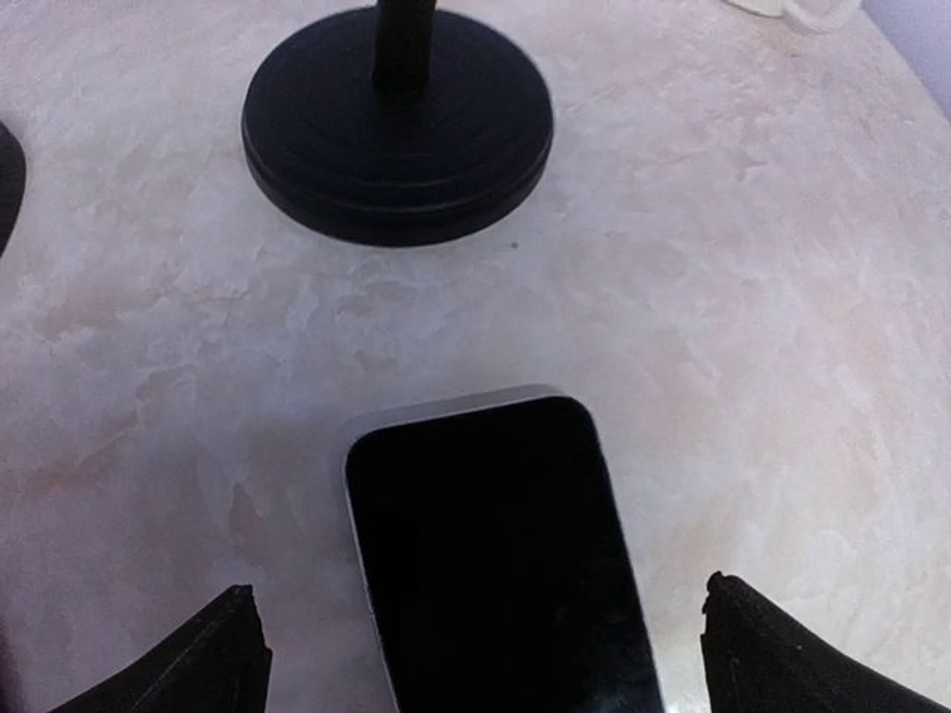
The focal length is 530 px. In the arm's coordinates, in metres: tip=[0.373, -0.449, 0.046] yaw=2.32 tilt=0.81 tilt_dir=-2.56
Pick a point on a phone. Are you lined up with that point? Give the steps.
Phone: pixel (500, 575)
Spot straight below the gripper: (461, 599)
Gap right in the image ≈ 0.010 m
Gap up in the image ≈ 0.006 m
Image right, in the arm's axes = (cos(yaw), sin(yaw)) = (cos(2.32), sin(2.32)) = (-0.681, 0.732)
Image up, in the arm's axes = (-sin(yaw), cos(yaw)) = (-0.732, -0.681)
Move = gap right * image right + gap up * image up = 0.010 * (-0.681, 0.732) + 0.006 * (-0.732, -0.681) = (-0.011, 0.003) m
New position = tip + move = (0.373, -0.449) + (-0.011, 0.003) = (0.362, -0.446) m
Length of the move = sqrt((-0.011)^2 + 0.003^2) = 0.011 m
Lined up (within 0.02 m)? 0.011 < 0.02, so yes
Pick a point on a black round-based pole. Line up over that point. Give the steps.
Black round-based pole: pixel (397, 127)
Spot straight below the gripper: (461, 599)
Gap right in the image ≈ -0.021 m
Gap up in the image ≈ 0.138 m
Image right, in the arm's axes = (cos(yaw), sin(yaw)) = (cos(2.32), sin(2.32)) = (-0.681, 0.732)
Image up, in the arm's axes = (-sin(yaw), cos(yaw)) = (-0.732, -0.681)
Move = gap right * image right + gap up * image up = -0.021 * (-0.681, 0.732) + 0.138 * (-0.732, -0.681) = (-0.087, -0.109) m
New position = tip + move = (0.373, -0.449) + (-0.087, -0.109) = (0.286, -0.558) m
Length of the move = sqrt((-0.087)^2 + (-0.109)^2) = 0.139 m
Lined up to begin with (within 0.02 m)? 0.139 >= 0.02, so no
